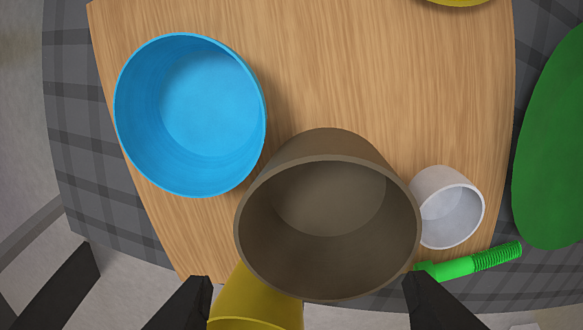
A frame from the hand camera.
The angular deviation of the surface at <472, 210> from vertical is 2 degrees.
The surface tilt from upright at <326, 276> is 6 degrees.
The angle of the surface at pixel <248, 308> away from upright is 8 degrees.
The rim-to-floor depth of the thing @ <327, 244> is 2.6 inches.
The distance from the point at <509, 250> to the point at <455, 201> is 3.8 inches.
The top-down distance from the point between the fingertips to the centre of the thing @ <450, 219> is 4.1 inches.
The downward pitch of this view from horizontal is 65 degrees.
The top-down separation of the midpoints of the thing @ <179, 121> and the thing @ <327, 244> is 4.6 inches.
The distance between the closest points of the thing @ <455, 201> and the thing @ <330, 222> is 0.4 inches.
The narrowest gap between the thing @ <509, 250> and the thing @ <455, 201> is 1.7 inches.
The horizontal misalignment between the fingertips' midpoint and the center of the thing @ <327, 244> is 0.7 inches.
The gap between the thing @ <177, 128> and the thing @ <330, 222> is 0.2 inches.
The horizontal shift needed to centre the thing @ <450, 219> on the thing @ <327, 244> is 3.7 inches.
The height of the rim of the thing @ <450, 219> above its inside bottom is 1.4 inches.
